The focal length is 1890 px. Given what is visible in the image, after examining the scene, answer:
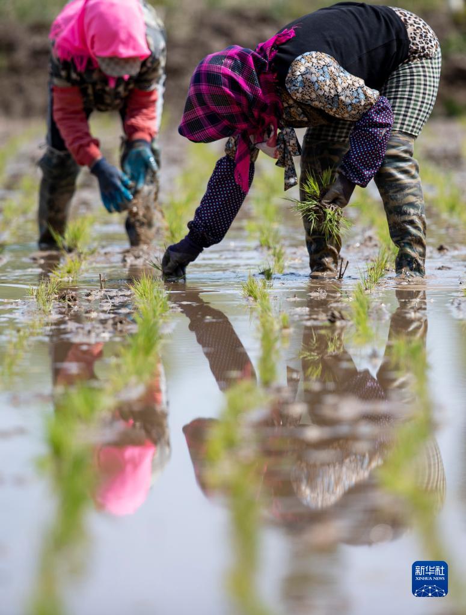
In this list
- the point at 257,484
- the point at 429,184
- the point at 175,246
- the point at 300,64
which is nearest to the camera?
the point at 257,484

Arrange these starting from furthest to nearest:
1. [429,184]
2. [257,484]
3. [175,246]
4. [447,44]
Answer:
[447,44], [429,184], [175,246], [257,484]

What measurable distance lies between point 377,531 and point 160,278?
4960 millimetres

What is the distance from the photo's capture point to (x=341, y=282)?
7719 millimetres

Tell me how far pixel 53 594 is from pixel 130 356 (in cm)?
217

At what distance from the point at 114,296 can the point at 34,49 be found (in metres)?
27.9

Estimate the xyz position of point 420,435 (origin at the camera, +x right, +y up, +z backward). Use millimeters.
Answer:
(378, -258, -3807)

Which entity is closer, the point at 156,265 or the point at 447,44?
the point at 156,265

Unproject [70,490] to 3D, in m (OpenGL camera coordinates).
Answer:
(-0.28, -0.32, -3.25)

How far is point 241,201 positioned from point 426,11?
90.2ft

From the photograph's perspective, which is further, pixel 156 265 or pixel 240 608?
pixel 156 265

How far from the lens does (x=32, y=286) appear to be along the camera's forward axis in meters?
8.02

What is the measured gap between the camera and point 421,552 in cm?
321

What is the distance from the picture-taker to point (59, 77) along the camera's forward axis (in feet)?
29.5

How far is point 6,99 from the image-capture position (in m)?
34.4

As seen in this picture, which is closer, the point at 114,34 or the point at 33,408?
the point at 33,408

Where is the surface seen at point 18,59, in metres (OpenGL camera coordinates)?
(-3.95, 4.56, -34.75)

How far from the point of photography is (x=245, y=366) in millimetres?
5465

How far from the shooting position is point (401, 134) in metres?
7.39

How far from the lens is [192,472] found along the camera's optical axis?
396cm

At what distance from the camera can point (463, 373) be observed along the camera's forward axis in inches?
204

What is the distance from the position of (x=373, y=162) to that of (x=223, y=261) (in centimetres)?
229

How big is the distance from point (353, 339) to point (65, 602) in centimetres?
304
